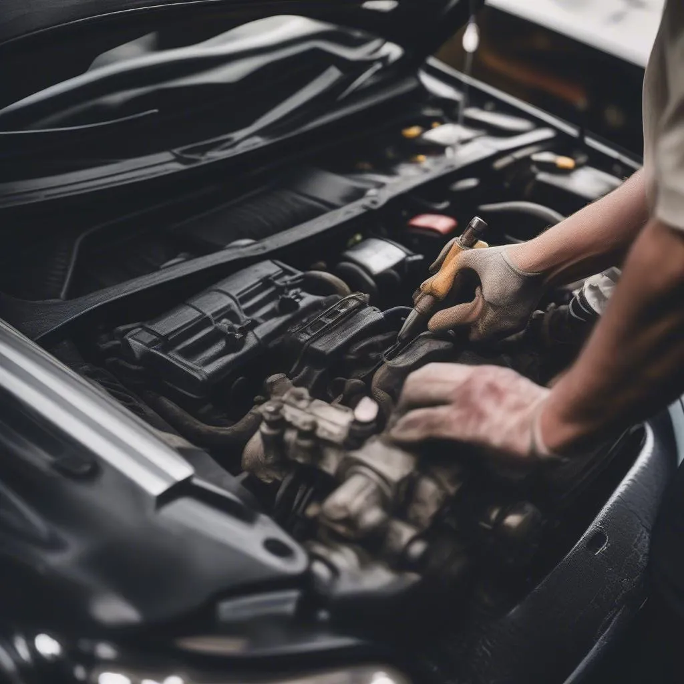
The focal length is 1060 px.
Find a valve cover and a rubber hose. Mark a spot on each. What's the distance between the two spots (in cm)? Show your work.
Valve cover: at (222, 328), depth ≈ 139.0 cm
Rubber hose: at (204, 429), depth ≈ 133.5 cm
Offset across the image ≈ 12.8 cm
Depth offset = 139.0 − 133.5 = 5.5 cm
Straight-line distance = √(offset across the image² + depth offset²) = √(12.8² + 5.5²) = 13.9 cm
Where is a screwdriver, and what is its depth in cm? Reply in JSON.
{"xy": [431, 300], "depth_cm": 142.3}
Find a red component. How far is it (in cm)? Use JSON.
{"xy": [434, 223], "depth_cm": 166.4}
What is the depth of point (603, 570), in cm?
135.6
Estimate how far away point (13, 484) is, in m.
1.154
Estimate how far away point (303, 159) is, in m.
1.838
